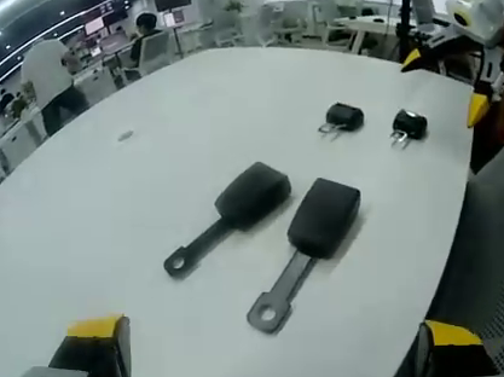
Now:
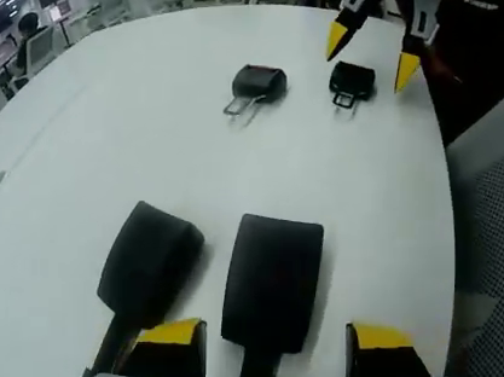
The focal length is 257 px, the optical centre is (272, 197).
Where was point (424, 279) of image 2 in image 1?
[423, 248]
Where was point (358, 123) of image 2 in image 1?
[407, 154]
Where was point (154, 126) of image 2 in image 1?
[269, 129]
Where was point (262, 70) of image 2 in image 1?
[347, 108]
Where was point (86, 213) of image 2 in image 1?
[213, 166]
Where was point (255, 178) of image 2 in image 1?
[329, 169]
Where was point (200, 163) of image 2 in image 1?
[296, 155]
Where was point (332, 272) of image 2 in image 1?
[362, 226]
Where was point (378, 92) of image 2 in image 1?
[429, 135]
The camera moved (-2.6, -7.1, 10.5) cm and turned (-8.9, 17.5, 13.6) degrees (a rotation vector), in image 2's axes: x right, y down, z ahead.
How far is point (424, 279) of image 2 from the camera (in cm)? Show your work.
Same point in image 1: (423, 248)
Lens distortion: too large to triangulate
Estimated depth: about 14.7 cm
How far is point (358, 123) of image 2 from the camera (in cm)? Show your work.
Same point in image 1: (407, 154)
Lens distortion: too large to triangulate
Estimated depth: about 23.2 cm
